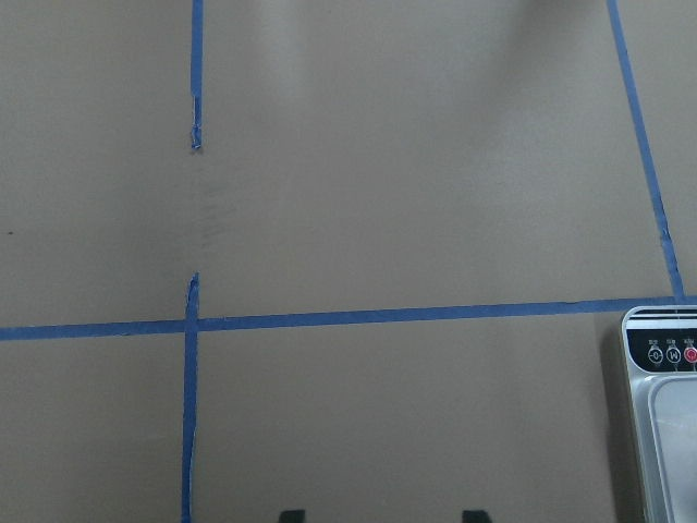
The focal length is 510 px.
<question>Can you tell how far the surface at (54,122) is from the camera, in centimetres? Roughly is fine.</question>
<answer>43 cm</answer>
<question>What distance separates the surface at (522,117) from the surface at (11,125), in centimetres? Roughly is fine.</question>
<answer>44 cm</answer>
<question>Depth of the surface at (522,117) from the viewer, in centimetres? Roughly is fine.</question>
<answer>46 cm</answer>
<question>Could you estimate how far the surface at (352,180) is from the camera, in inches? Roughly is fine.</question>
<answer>17 in</answer>
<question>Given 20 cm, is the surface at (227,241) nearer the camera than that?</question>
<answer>No</answer>
